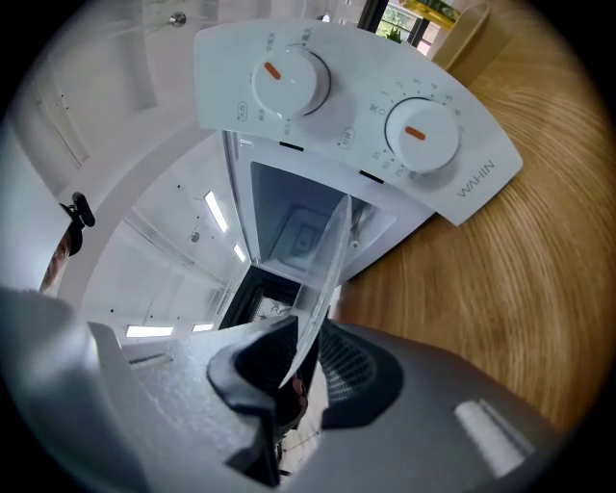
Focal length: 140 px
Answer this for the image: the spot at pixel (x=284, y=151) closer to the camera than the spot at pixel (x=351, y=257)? yes
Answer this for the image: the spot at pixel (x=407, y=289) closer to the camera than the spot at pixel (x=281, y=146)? no
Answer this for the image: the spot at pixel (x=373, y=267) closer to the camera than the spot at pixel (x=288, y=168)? no
